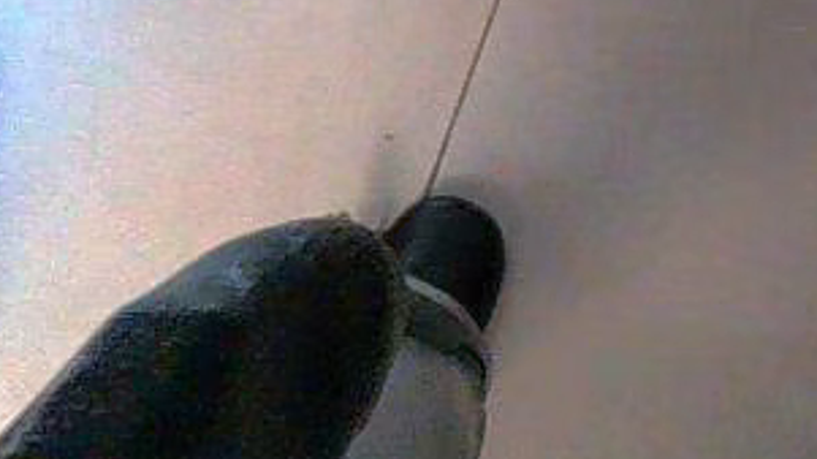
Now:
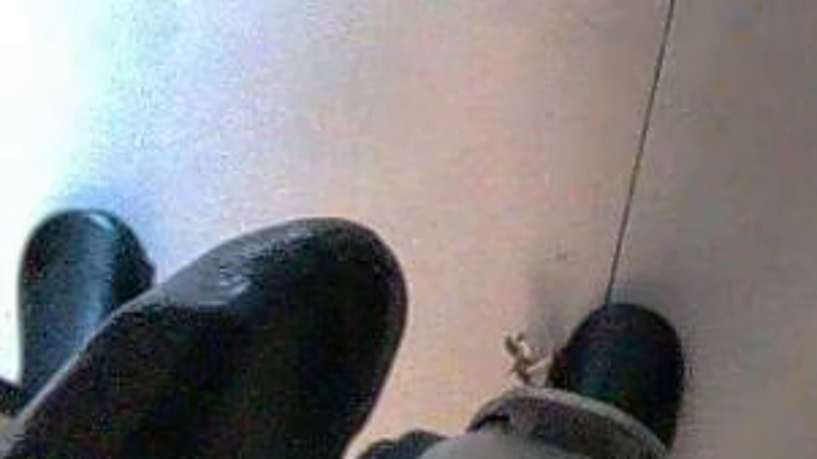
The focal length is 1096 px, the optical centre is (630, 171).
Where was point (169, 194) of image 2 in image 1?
[6, 19]
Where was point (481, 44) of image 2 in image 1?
out of view
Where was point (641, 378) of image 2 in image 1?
[463, 269]
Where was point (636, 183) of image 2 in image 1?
[477, 73]
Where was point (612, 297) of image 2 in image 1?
[437, 186]
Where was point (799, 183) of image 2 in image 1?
[641, 95]
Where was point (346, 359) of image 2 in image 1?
on the gripper
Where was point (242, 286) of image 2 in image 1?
on the gripper
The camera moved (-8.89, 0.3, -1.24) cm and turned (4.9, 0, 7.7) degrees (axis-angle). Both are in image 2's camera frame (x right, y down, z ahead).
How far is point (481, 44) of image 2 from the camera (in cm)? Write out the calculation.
In image 1: out of view, so can't triangulate
Estimated depth: about 61.1 cm
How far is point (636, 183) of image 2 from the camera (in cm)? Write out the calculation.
In image 1: (477, 73)
Lens distortion: small
Without the rotation = (477, 73) rotated by (-4.9, 0, -7.7) degrees = (472, 188)
Parallax in x = 472 - 636 = -164 px
Pixels from centre = 472 - 630 = -158 px
Depth = (focal length * move right - pixels from centre * move ahead) / parallax = (1096 * (-8.89) - (-158) * (-1.24)) / (-164) = (-9743.44 - 195.92) / (-164) = -9939.36 / (-164) = 60.6 cm
